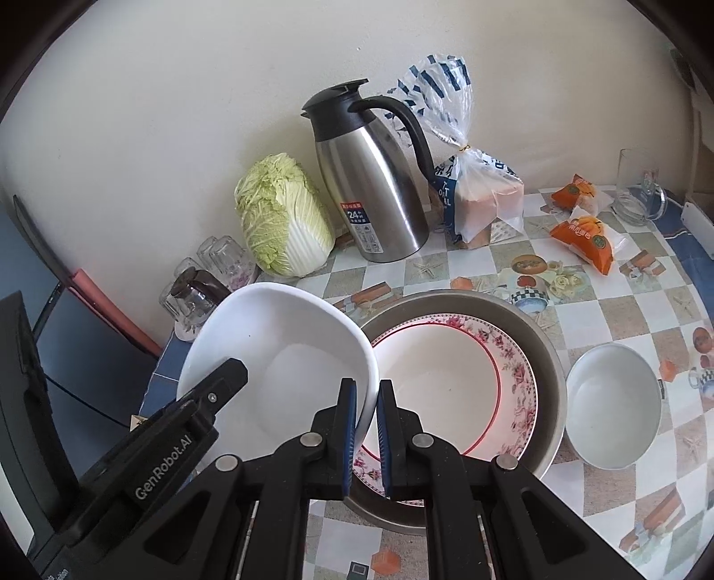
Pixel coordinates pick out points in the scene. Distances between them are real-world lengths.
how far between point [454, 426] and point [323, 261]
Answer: Point [454, 426] and point [323, 261] sit about 13.2 inches from each other.
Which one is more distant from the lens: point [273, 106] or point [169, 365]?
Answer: When point [273, 106] and point [169, 365] are compared by camera distance, the farther is point [169, 365].
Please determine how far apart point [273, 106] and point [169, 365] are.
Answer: The segment joining point [273, 106] and point [169, 365] has a length of 22.7 inches.
